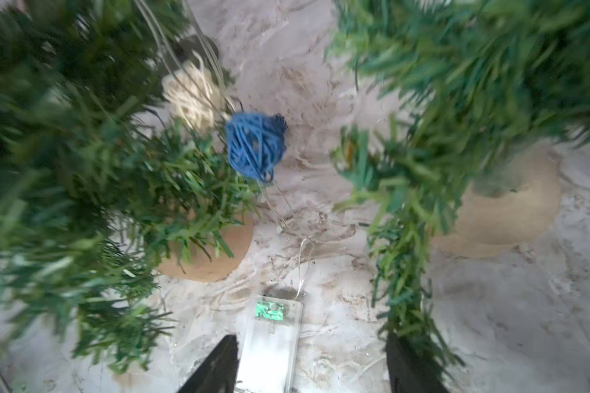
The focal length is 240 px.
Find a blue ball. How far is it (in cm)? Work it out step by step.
Location: (254, 132)
Endpoints: (227, 145), (285, 149)
Span in pixels = √((285 - 227)² + (149 - 145)²) = 58 px
Real span ≈ 2.9 cm
Depth = focal length · real span / span in pixels = 240 · 2.9 / 58 = 12.0 cm
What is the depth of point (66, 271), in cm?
9.9
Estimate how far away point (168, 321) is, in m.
0.275
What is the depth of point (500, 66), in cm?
8.3
